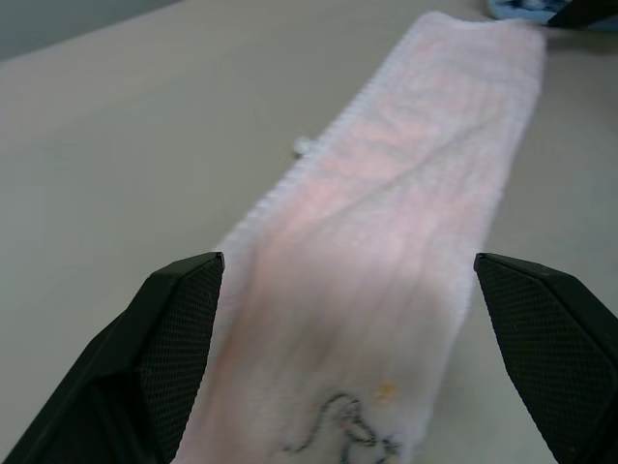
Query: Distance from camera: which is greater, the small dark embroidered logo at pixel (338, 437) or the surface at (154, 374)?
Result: The small dark embroidered logo at pixel (338, 437)
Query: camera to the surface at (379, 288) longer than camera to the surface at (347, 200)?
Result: No
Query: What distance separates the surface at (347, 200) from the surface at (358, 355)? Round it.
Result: 9 centimeters
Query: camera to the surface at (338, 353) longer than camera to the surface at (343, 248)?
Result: No
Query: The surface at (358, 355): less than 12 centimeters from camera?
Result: No
